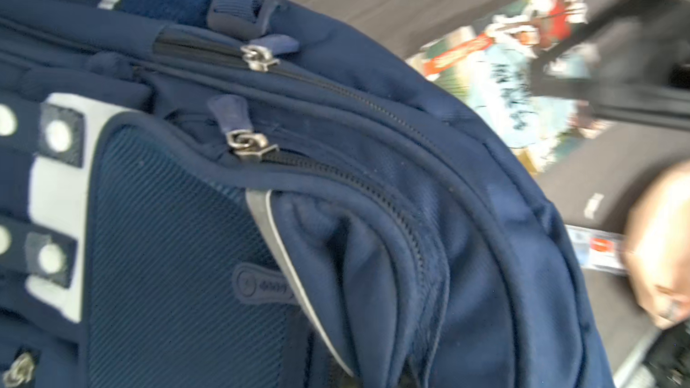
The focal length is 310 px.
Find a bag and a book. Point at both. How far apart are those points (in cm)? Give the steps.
Bag: at (170, 318), depth ~ 11.7 cm
Book: at (479, 61), depth ~ 33.2 cm
Offset in the image plane ~ 26.5 cm
Depth offset = 33.2 - 11.7 = 21.5 cm
Total distance = sqrt(offset in the image plane**2 + depth offset**2) = sqrt(26.5**2 + 21.5**2) = 34.1 cm
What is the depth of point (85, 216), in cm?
13.1
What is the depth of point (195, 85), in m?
0.129
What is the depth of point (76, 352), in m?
0.145
